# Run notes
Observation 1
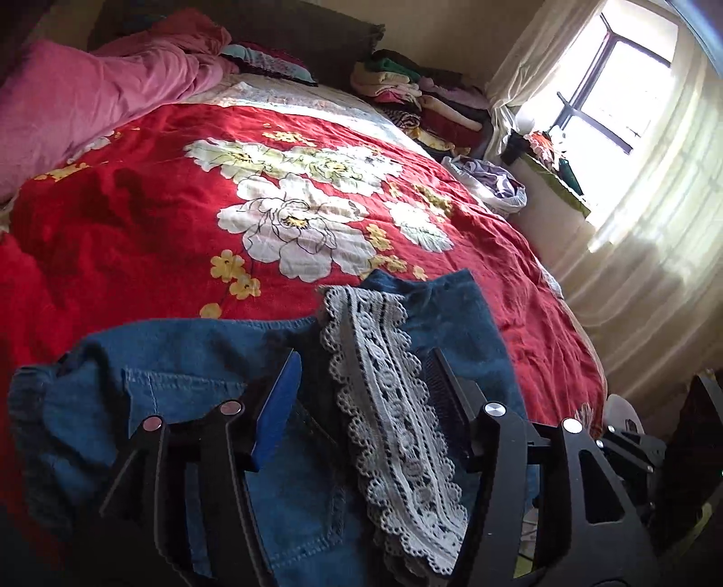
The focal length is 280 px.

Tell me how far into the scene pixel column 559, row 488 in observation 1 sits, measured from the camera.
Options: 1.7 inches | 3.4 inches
1.7 inches

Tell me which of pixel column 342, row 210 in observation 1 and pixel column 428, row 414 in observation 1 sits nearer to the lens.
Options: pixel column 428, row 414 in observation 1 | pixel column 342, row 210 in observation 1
pixel column 428, row 414 in observation 1

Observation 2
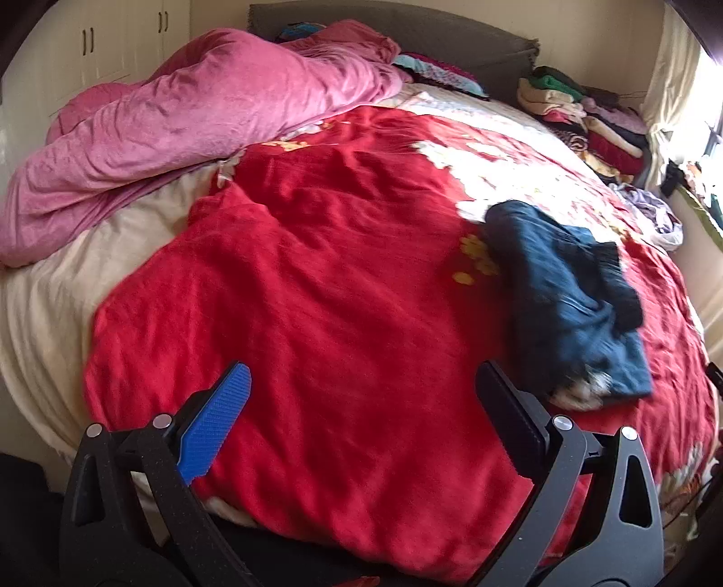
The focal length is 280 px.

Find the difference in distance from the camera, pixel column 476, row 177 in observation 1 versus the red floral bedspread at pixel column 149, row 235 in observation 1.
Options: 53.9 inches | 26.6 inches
53.9 inches

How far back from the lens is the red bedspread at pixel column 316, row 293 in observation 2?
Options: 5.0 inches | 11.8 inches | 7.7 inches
7.7 inches

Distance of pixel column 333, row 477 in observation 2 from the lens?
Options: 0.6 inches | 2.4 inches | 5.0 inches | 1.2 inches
5.0 inches

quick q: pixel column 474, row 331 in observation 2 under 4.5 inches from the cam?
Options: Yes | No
No

